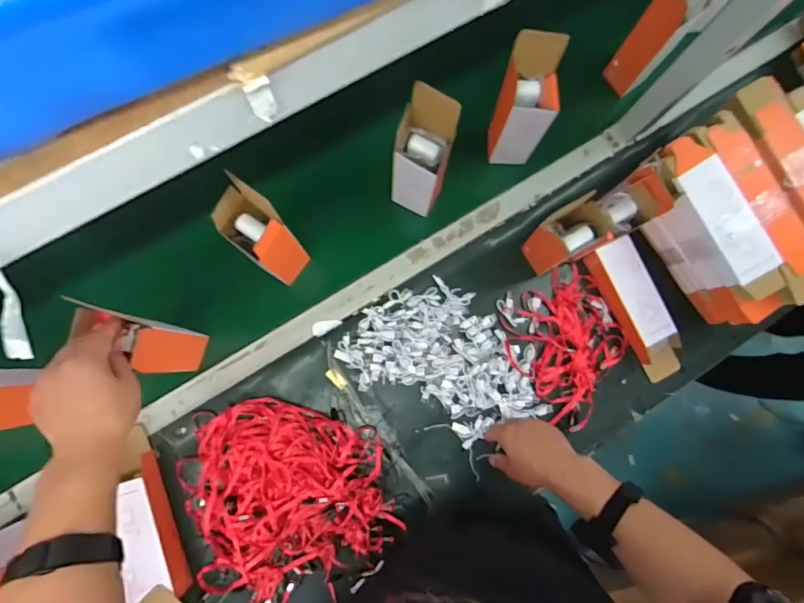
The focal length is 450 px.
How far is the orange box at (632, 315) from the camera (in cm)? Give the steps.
Edge pixels: (603, 244), (671, 374)
True span: about 24.6 cm
Apparent span = sqrt((671 - 603)^2 + (374 - 244)^2) = 147 px
Distance from the camera = focal length * true span / apparent span = 450 * 24.6 / 147 = 75.3 cm
